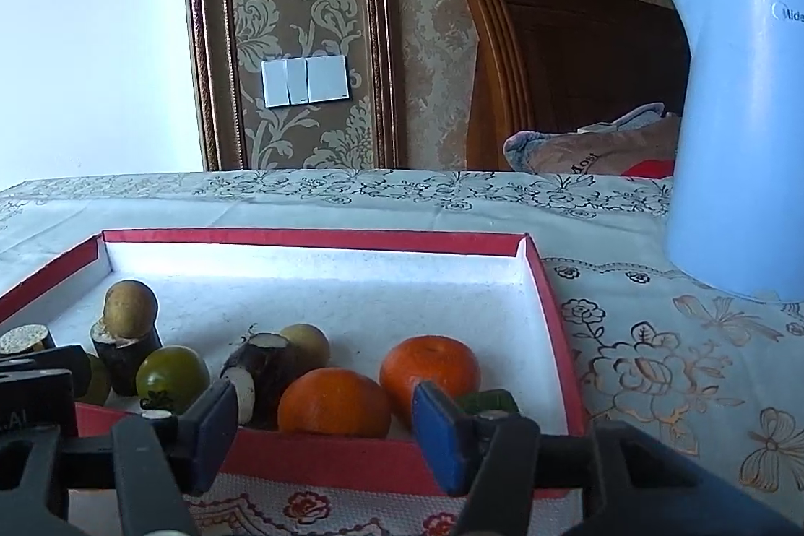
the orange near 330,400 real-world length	41 millimeters
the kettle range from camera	274 millimeters
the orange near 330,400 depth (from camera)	190 millimeters
